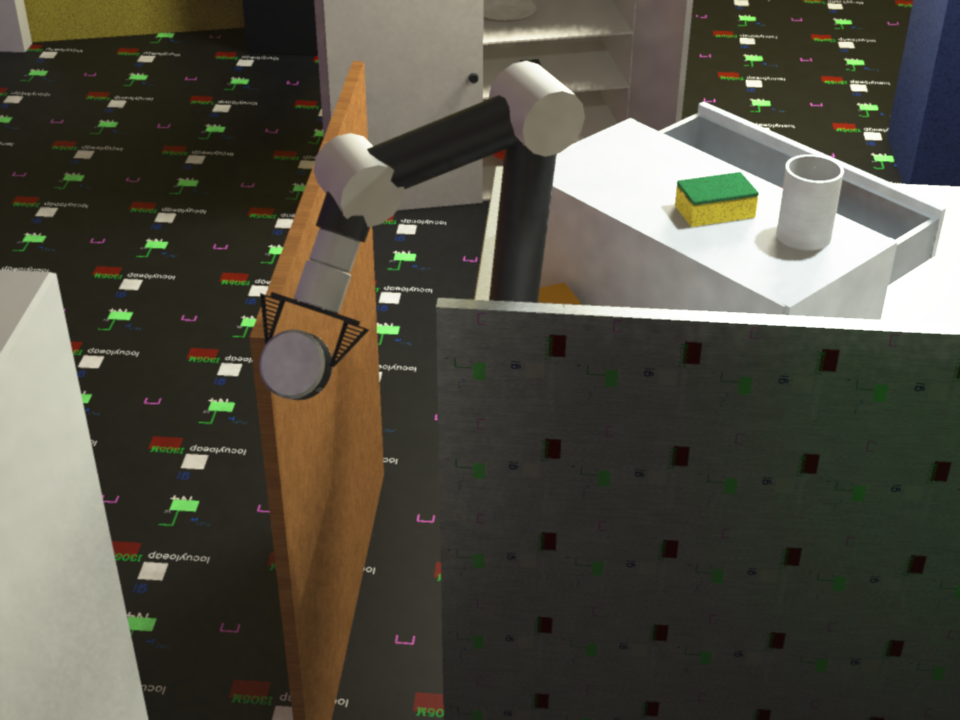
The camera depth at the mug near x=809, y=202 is 1.87 metres.
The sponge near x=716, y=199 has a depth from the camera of 1.94 metres.
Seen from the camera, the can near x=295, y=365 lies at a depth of 1.73 metres.
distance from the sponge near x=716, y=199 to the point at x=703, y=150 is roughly 0.40 metres
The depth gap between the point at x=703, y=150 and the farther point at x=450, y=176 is 1.53 metres.
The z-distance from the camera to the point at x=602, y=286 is 2.06 metres.
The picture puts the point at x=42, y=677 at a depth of 1.27 metres.
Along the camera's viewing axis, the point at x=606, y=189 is 2.04 metres out.
